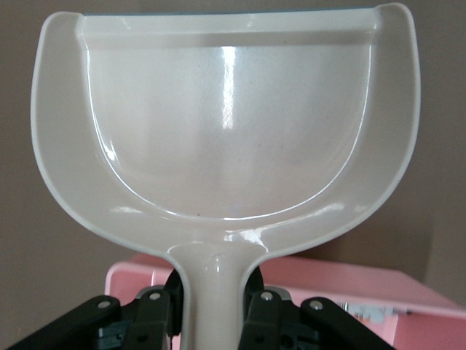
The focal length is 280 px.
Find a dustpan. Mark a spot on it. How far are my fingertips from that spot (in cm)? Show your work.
Where the fingertips would meet: at (217, 285), depth ≈ 16.4 cm
Dustpan: at (219, 144), depth ≈ 20.2 cm
Ahead = object depth - fingertip depth = 20.2 - 16.4 = 3.8 cm
Right of the fingertips ≈ -0.1 cm
Down from the fingertips ≈ -8.7 cm
Total distance = √(ahead² + right² + down²) = √(3.8² + (-0.1)² + (-8.7)²) = 9.5 cm
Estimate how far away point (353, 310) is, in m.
0.320
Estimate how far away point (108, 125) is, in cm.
20.3
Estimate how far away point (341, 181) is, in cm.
18.8
